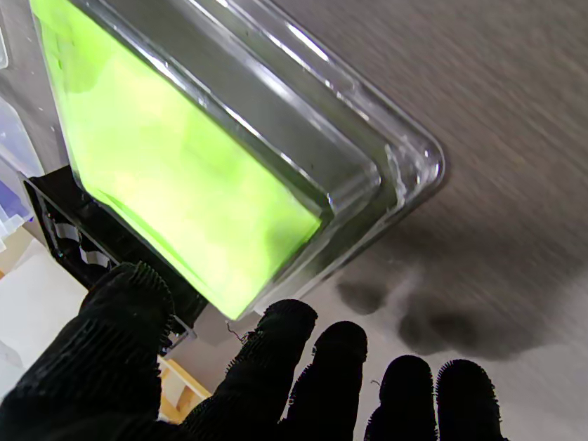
Find the depth of the surface at (241, 156). (Unit: centimetres) Answer in a sentence.
Answer: Its depth is about 11.1 centimetres.
Quick one: depth of the surface at (459, 192) (centimetres)? Tell me briefly.
Answer: 10.7 centimetres.
For this photo, is the surface at (447, 27) or the surface at (72, 195) closer to the camera? Answer in a sentence.
Answer: That's the surface at (447, 27).
Give the depth of the surface at (559, 135) relative to the camera. (Unit: centimetres) Tell me briefly.
Answer: Maybe 8.5 centimetres.
Depth of the surface at (348, 39) from the viewer (centimetres)? Tell me briefly.
Answer: Looks like 9.8 centimetres.
Looking at this photo, what's the depth of the surface at (226, 114) (centimetres)? Answer in a sentence.
Answer: That's 11.0 centimetres.
Compute the norm of the vector from the surface at (241, 156) to the surface at (447, 27). (Unit: centimetres) Tell me briefly.
Answer: 5.9 centimetres or so.
